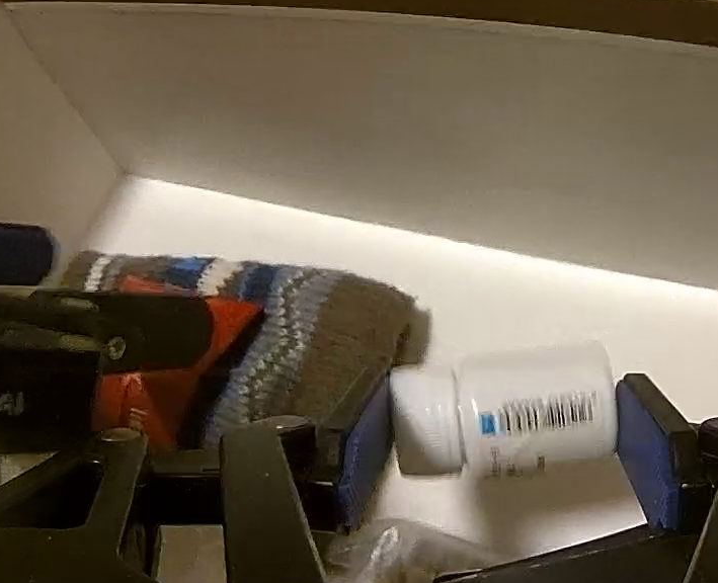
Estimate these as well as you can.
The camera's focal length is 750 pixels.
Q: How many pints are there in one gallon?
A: Eight pints
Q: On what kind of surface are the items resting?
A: A white surface with raised walls
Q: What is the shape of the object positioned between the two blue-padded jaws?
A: It is roughly cylindrical, with a narrower section at one end.
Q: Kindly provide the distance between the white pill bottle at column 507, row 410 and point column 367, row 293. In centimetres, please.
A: 10.0 cm
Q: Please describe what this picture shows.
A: A robotic gripper holds a white bottle between its jaws inside a white-walled enclosure, with a striped knitted item and a red object lying nearby.
